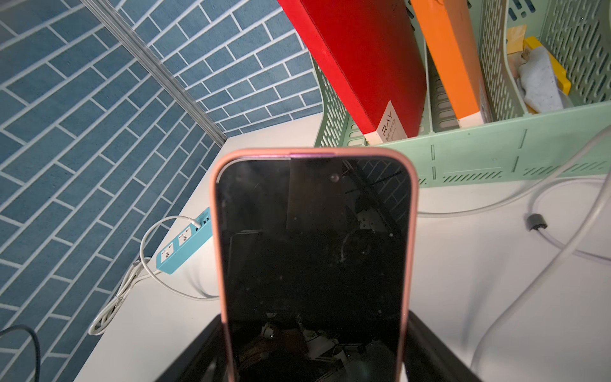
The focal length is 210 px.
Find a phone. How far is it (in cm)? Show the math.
Location: (315, 211)
Opposite edges: (216, 264), (411, 264)
Size in pixels = 411 − 216 = 195 px
Actual size ≈ 7.2 cm
Distance = focal length × actual size / size in pixels = 210 × 7.2 / 195 = 7.8 cm
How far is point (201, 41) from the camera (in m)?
0.534
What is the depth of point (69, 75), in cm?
48.1
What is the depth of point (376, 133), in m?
0.277
